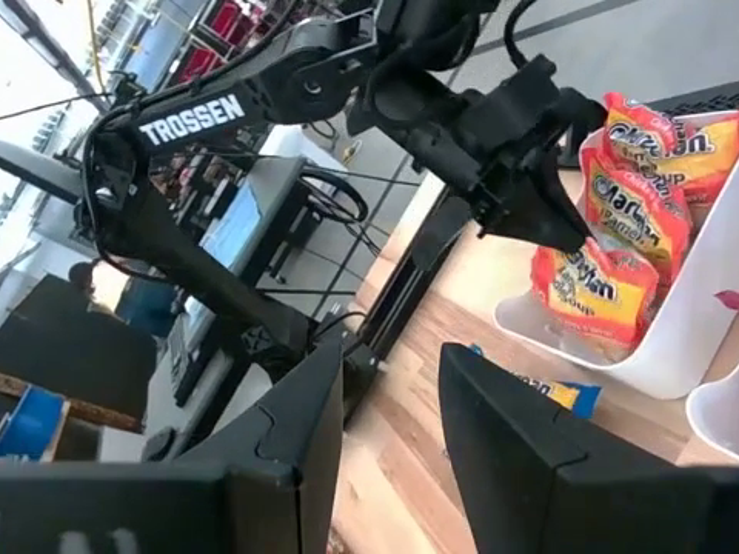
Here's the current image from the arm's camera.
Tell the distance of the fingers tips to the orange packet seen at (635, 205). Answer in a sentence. I'd put it at 310 mm.
